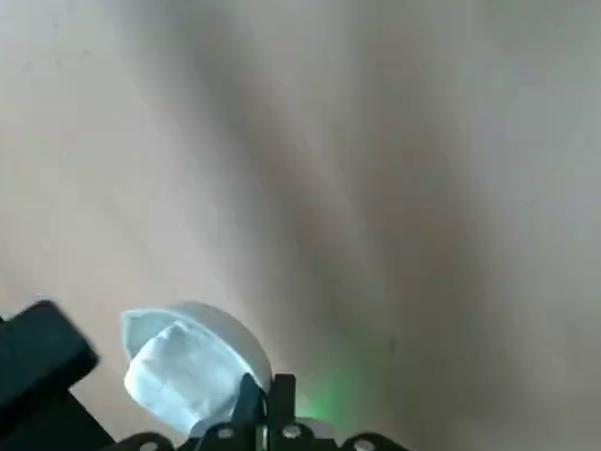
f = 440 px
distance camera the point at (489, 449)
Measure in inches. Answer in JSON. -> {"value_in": 17.5}
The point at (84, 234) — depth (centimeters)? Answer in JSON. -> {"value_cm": 60.1}
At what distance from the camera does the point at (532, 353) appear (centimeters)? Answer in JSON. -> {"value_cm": 35.4}
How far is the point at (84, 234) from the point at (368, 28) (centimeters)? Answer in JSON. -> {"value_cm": 48.9}
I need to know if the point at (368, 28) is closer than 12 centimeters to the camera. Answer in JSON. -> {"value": false}
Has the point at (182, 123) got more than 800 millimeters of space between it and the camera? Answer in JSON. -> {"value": false}
